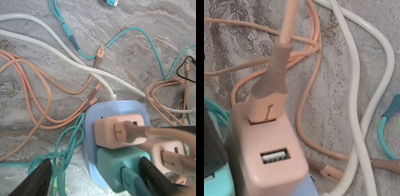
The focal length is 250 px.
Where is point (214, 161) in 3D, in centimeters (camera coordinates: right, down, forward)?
(-3.2, 2.2, 8.6)

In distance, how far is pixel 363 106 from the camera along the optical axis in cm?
23.7

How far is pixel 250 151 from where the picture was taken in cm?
10.1

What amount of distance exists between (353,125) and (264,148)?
128 mm

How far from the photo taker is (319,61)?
25.2cm

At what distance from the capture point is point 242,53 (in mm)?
241

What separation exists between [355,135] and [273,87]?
0.129 m

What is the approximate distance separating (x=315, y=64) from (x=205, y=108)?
0.188 m

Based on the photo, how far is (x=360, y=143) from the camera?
20.9cm

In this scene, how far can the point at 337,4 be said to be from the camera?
0.310 m

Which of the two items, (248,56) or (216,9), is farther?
(216,9)

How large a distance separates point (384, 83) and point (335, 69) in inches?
1.60

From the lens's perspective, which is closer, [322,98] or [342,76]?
[322,98]

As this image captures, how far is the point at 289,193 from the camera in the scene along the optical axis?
0.368 feet

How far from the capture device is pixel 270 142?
106 mm

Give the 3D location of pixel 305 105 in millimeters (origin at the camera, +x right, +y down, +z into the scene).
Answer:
(1, 6, 224)

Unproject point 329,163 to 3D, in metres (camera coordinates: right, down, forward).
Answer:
(0.019, 0.046, 0.198)

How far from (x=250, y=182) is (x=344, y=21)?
228mm

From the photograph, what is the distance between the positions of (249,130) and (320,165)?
0.097m

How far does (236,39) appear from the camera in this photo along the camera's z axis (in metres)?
0.250
